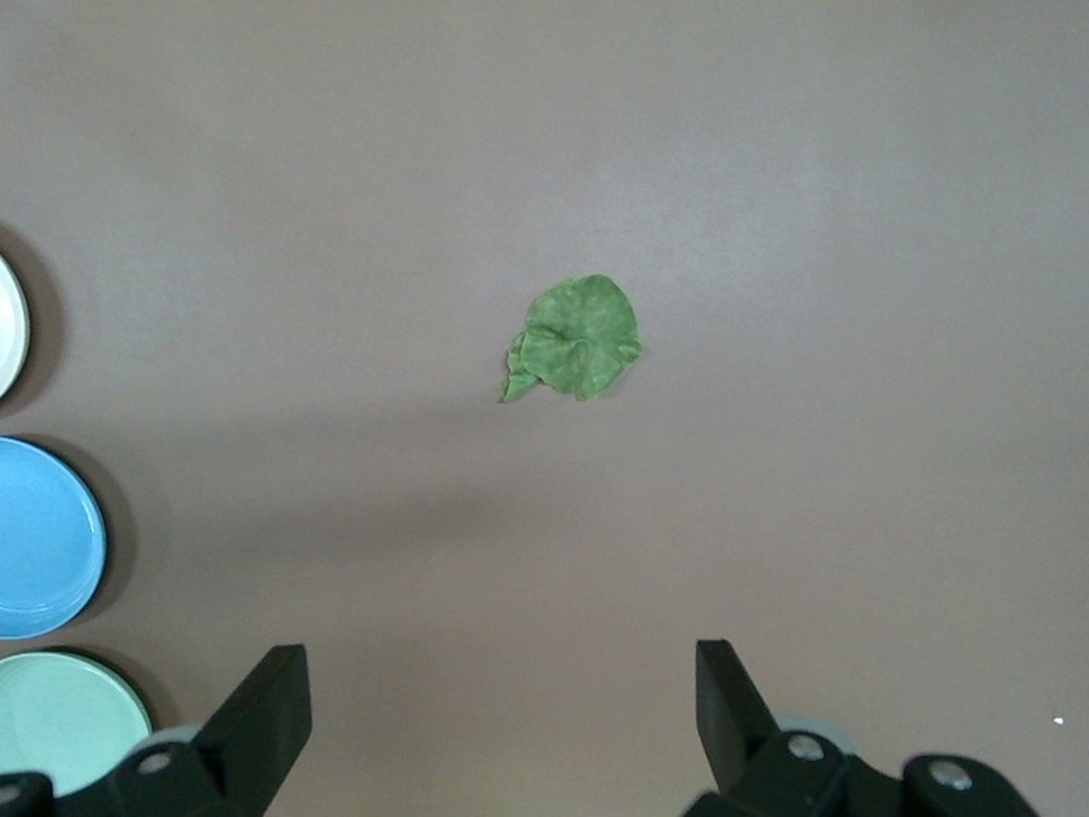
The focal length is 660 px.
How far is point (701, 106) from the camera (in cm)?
57.1
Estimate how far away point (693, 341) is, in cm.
60.1
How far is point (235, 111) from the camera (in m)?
0.578
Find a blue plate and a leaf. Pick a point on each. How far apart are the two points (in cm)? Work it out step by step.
Blue plate: at (51, 518), depth: about 62.7 cm
Leaf: at (575, 344), depth: about 60.1 cm
Gap across the image: about 52.9 cm
Depth gap = 62.7 - 60.1 = 2.6 cm
Total distance = sqrt(gap across the image^2 + depth gap^2) = sqrt(52.9^2 + 2.6^2) = 53.0 cm
